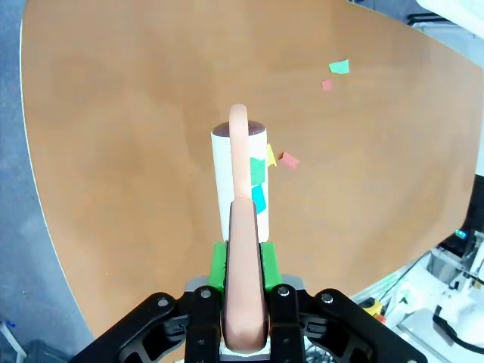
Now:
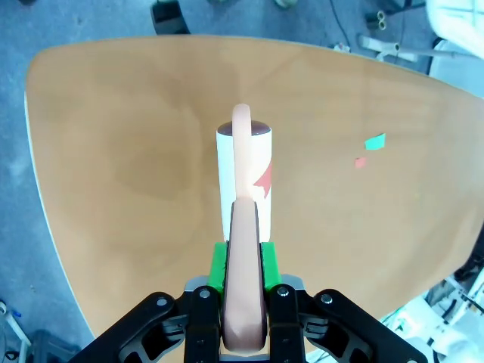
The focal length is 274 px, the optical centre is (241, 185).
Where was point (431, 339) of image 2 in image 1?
[439, 307]
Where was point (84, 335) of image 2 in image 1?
[79, 343]
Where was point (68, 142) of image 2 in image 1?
[54, 59]
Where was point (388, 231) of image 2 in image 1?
[371, 167]
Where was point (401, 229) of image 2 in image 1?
[384, 167]
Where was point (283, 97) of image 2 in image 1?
[243, 20]
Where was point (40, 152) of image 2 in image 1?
[29, 70]
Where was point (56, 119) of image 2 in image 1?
[46, 40]
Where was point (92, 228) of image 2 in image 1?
[69, 142]
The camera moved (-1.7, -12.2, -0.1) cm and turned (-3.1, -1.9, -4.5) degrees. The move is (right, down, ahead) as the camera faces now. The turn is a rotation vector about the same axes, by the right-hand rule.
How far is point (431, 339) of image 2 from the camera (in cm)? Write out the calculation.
In image 1: (439, 307)
Lens distortion: too large to triangulate
Depth by eye: about 70.7 cm
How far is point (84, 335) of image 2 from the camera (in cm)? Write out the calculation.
In image 1: (79, 343)
Lens distortion: too large to triangulate
Depth by eye: about 124.8 cm
